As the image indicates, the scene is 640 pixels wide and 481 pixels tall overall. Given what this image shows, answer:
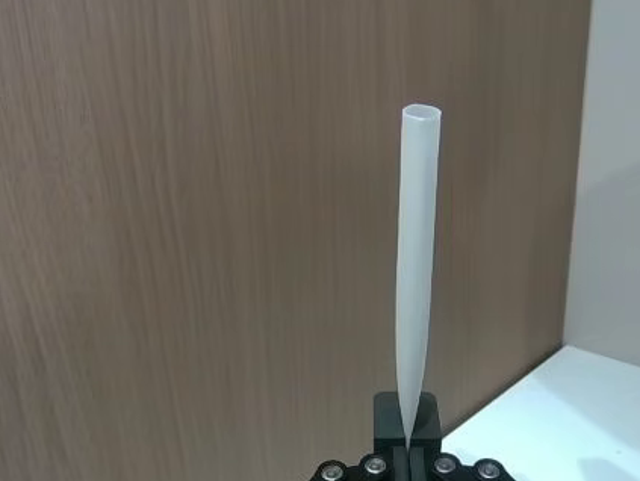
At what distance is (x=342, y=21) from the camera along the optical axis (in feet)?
1.19

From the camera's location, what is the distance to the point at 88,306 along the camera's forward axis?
0.29 metres

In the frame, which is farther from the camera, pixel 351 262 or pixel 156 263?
pixel 351 262

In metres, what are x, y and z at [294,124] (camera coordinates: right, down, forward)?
(-0.014, -0.066, 0.352)

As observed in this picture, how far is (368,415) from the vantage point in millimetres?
454

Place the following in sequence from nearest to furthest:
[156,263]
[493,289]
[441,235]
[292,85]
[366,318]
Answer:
[156,263] → [292,85] → [366,318] → [441,235] → [493,289]

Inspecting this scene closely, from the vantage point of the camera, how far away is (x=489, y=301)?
55.1 centimetres

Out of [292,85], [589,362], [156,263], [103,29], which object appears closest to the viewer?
[103,29]

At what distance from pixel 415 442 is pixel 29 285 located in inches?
7.50

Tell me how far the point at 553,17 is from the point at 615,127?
13.8cm

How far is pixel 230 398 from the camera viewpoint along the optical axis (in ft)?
1.16

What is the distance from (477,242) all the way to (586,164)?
19.9 cm

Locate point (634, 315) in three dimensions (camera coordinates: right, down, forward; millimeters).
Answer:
(349, 82, 624)

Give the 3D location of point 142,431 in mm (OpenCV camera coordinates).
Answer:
(-93, 101, 318)

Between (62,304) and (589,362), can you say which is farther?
(589,362)

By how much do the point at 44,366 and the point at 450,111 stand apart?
0.32 meters

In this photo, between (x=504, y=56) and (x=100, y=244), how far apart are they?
0.36m

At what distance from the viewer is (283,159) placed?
0.35 m

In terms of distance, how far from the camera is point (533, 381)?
2.038 feet

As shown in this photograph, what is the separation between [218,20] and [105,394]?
19.3 centimetres

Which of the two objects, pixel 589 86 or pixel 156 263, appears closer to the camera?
pixel 156 263

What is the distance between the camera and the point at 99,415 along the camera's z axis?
11.77 inches

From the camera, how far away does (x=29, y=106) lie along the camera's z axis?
25.6 centimetres
